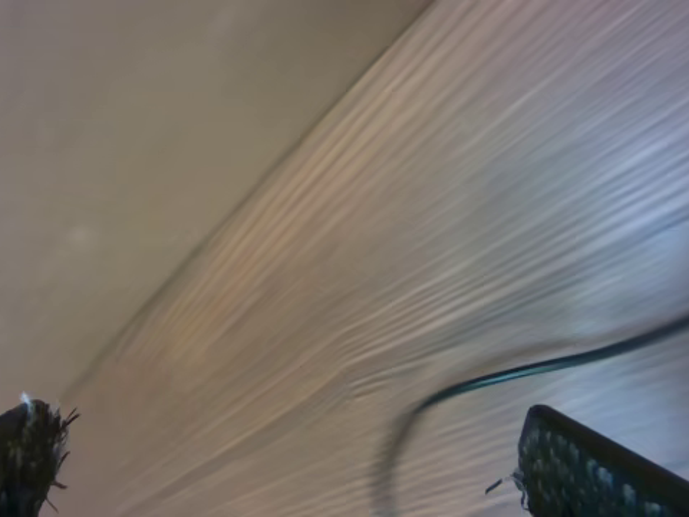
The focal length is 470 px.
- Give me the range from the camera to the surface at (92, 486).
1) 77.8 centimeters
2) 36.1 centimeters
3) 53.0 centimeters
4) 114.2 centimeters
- 3
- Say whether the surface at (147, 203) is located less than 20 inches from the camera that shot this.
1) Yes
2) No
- 1
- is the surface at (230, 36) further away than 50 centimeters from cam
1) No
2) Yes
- 1
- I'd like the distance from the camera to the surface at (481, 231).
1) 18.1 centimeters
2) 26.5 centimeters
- 2
